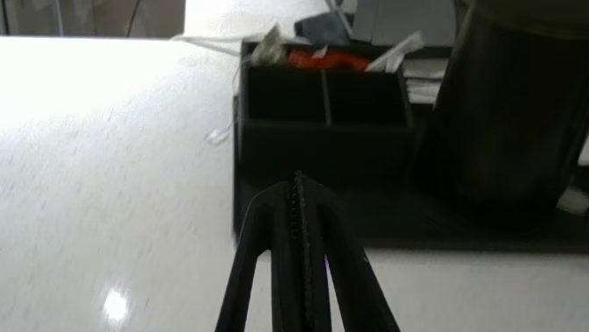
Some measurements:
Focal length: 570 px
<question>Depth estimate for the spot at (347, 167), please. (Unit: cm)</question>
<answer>It's 53.9cm away.</answer>
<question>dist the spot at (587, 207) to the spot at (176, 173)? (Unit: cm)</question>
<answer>About 38.9cm.</answer>
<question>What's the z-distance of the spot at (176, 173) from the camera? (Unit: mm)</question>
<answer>The spot at (176, 173) sits about 522mm away.</answer>
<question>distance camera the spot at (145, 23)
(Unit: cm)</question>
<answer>Looks like 178.4cm.</answer>
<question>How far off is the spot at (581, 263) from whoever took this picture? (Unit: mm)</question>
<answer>Maybe 508mm.</answer>
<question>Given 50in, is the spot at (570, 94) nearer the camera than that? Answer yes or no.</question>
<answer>Yes.</answer>
